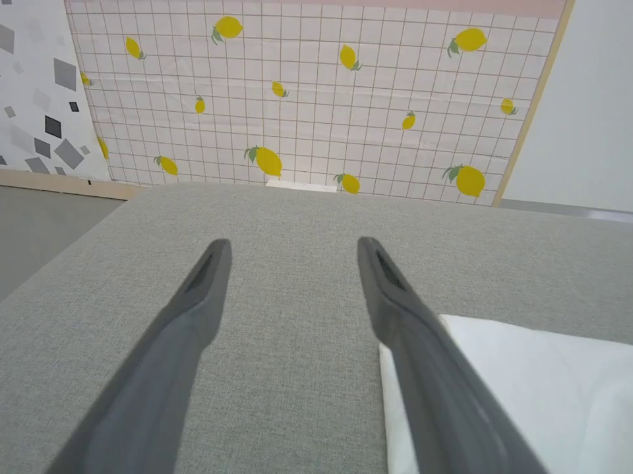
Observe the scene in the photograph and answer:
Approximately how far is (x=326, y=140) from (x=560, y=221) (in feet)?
2.068

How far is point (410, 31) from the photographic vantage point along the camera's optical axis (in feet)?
2.542

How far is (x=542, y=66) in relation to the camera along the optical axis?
0.797 metres

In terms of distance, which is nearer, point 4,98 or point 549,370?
point 549,370

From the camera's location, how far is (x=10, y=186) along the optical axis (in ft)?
3.816

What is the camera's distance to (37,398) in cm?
20.2

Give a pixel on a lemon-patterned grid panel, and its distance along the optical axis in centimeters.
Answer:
(309, 92), 86.8 centimeters

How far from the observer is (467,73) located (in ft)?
2.683

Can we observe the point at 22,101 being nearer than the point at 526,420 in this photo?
No

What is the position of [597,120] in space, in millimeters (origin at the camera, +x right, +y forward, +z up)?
(837, 1014, 350)

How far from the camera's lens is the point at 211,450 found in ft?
0.626

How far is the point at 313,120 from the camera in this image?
911mm

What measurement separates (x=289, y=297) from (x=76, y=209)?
115.5cm

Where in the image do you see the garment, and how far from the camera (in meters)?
(560,388), 0.236 meters

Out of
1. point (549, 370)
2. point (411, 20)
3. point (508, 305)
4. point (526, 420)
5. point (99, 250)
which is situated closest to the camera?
point (526, 420)

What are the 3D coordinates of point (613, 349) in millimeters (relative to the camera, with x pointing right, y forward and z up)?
(229, 267, -87)

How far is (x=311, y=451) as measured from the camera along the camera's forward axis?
0.647ft

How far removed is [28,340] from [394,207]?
0.417 m

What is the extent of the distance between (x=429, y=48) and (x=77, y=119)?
106.0cm
